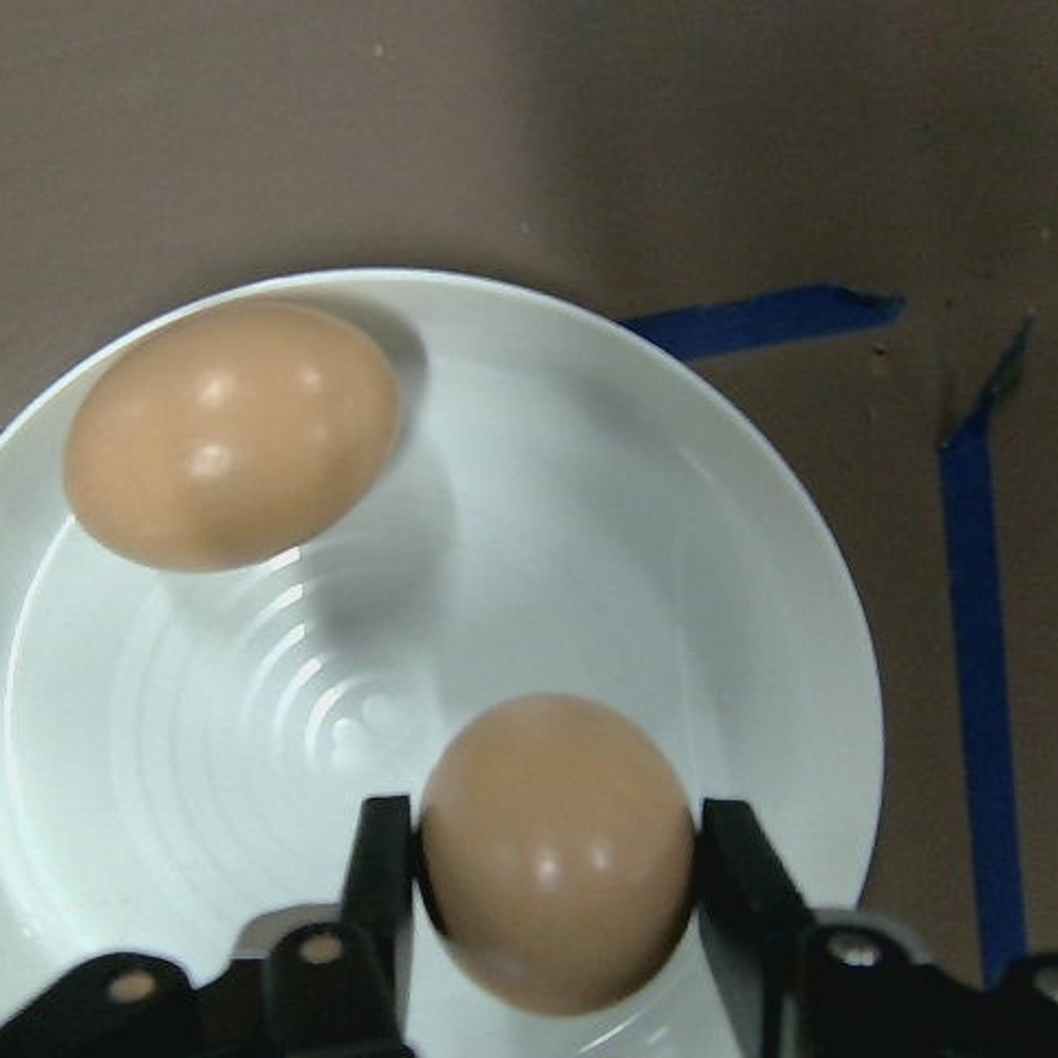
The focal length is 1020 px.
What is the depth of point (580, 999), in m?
0.130
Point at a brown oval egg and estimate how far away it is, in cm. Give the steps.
Pixel: (558, 847)
Edge pixels: (556, 695), (556, 1017)
Size in pixels = 1017 - 695 = 322 px
Actual size ~ 4.2 cm
Depth = focal length * actual size / size in pixels = 1020 * 4.2 / 322 = 13.3 cm
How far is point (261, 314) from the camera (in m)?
0.168
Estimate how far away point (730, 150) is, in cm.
19.0
